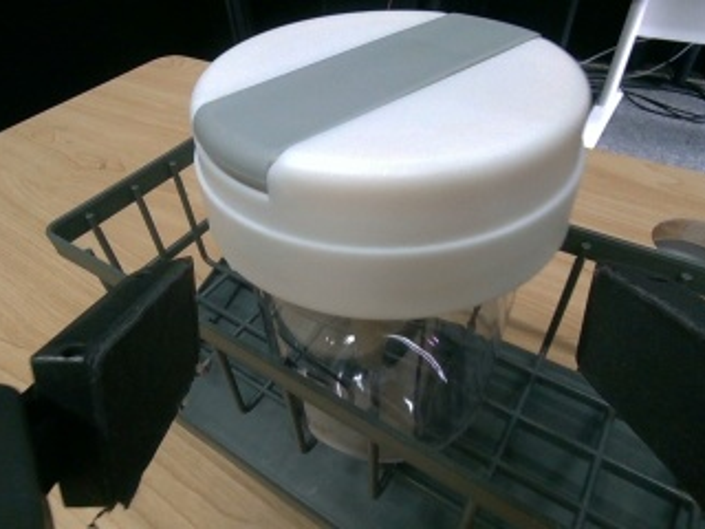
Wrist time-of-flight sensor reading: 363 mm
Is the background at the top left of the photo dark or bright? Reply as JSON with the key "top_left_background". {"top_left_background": "dark"}
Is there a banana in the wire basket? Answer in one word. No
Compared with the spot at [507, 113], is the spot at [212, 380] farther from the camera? Yep
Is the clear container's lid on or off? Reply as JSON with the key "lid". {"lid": "on"}
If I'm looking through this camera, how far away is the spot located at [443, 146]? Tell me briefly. Somewhere near 7.5 cm.
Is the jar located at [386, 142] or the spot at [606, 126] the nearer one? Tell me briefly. Looks like the jar located at [386, 142].
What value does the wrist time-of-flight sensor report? 363 mm
